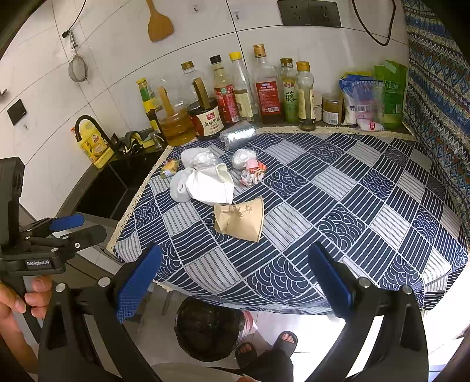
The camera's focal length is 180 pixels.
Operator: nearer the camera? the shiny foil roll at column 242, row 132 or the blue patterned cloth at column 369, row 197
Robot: blue patterned cloth
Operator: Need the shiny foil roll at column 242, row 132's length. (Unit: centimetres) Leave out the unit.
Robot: 9.0
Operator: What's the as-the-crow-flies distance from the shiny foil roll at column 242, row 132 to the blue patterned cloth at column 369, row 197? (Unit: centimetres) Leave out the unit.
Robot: 34.2
